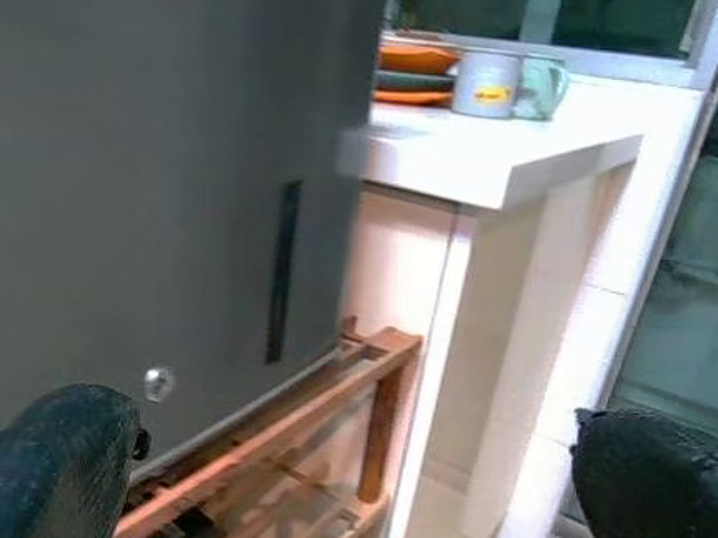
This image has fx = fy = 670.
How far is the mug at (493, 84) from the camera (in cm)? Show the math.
Physical size ≈ 7.5 cm
Edges: (457, 79), (515, 87)
Apparent size = √((515 - 457)² + (87 - 79)²) = 59 px
Distance from the camera = focal length · physical size / apparent size = 670 · 7.5 / 59 = 85.2 cm
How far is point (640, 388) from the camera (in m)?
1.201
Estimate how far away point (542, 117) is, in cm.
89.5
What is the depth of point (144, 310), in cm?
32.6
